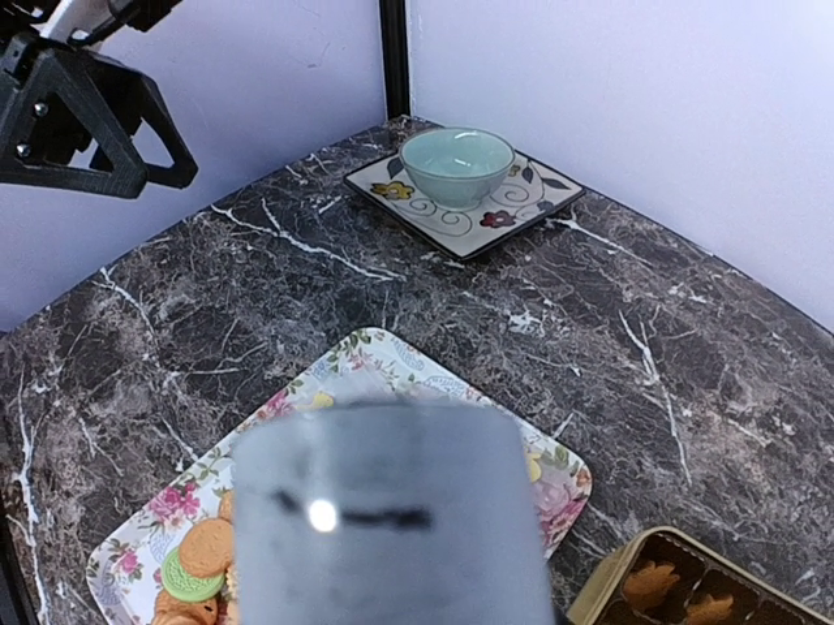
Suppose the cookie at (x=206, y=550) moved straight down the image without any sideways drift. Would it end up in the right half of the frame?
no
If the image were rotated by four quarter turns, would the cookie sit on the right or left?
left
